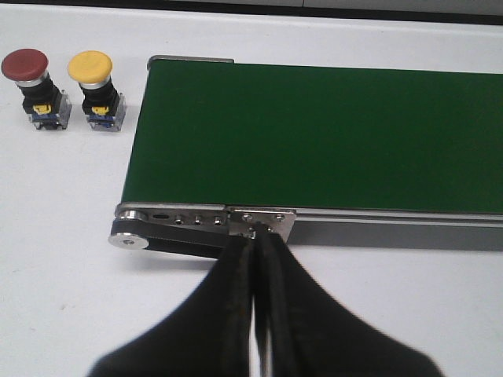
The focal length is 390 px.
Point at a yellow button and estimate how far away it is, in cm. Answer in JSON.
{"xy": [89, 67], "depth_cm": 34.4}
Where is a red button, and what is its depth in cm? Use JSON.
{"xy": [25, 64], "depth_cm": 34.1}
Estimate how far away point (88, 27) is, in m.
0.482
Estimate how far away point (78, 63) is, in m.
0.347
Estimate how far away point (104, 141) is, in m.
0.393
